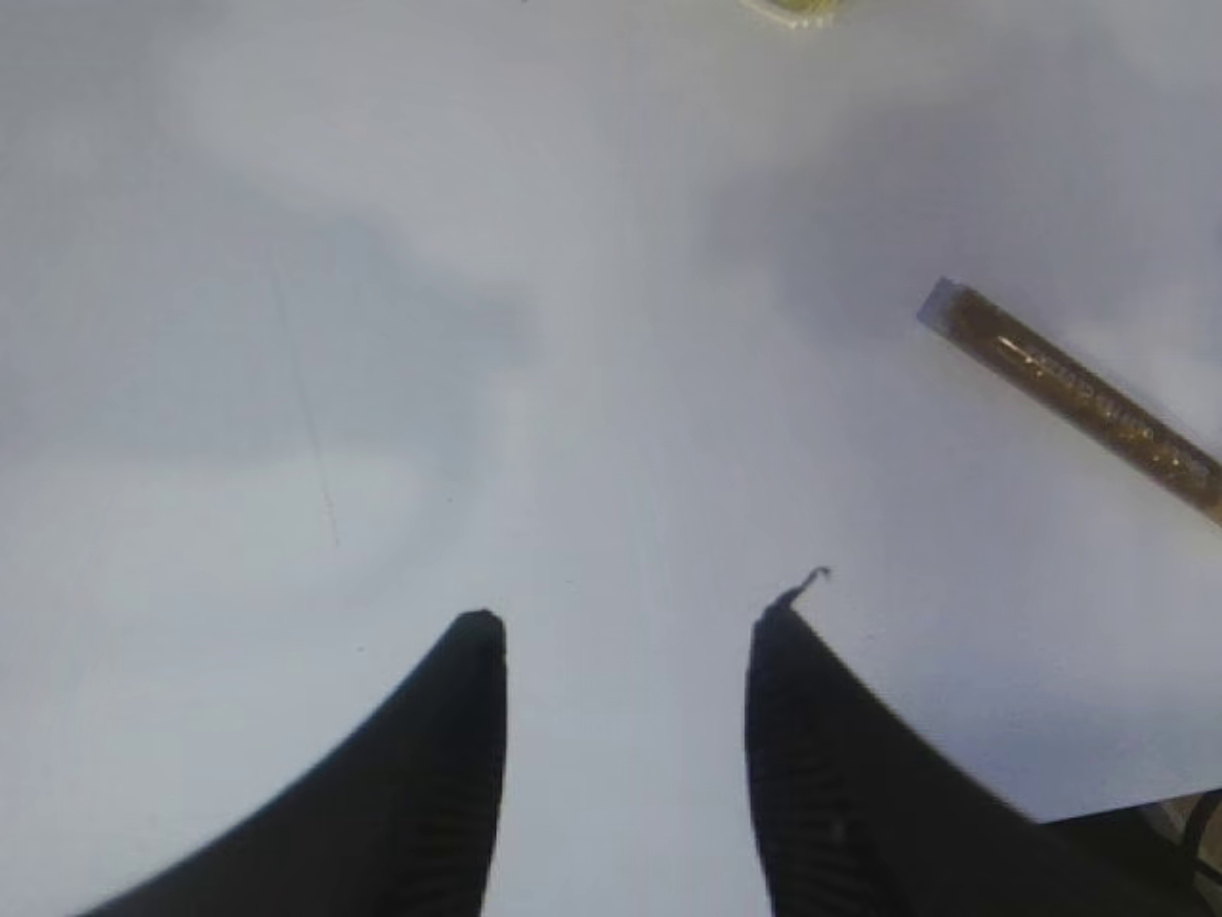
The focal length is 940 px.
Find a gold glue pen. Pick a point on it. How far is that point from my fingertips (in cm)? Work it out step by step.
Where the fingertips would meet: pixel (629, 674), depth ≈ 12.0 cm
Gold glue pen: pixel (957, 310), depth ≈ 26.5 cm
Ahead = object depth − fingertip depth = 26.5 − 12.0 = 14.5 cm
Right of the fingertips ≈ 9.5 cm
Down from the fingertips ≈ -6.4 cm
Distance = √(ahead² + right² + down²) = √(14.5² + 9.5² + (-6.4)²) = 18.5 cm
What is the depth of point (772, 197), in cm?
26.5
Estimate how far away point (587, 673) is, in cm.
27.2
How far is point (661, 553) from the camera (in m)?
0.271
